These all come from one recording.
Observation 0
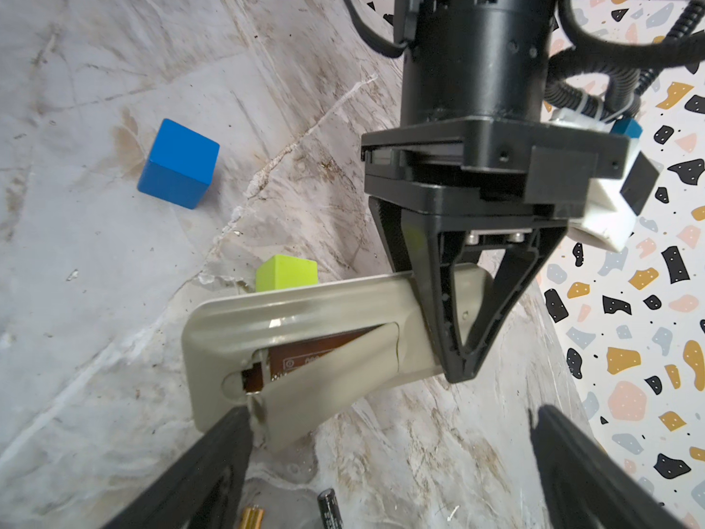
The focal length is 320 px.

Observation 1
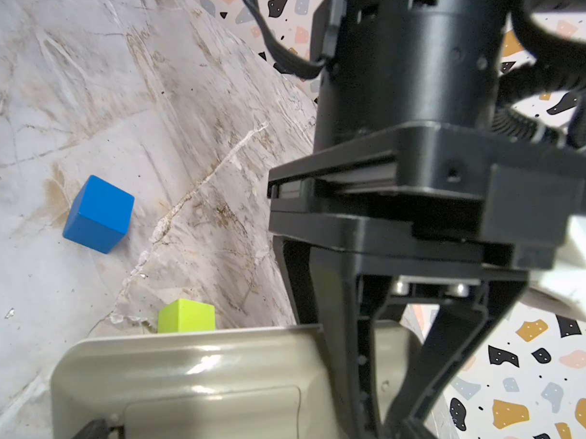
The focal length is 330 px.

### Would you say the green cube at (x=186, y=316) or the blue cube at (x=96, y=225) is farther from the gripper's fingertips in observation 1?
blue cube

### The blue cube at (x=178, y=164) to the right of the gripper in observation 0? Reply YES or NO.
NO

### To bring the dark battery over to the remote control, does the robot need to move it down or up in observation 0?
up

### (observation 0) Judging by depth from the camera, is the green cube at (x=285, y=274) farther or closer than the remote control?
farther

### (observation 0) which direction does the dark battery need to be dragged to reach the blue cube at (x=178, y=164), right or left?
left

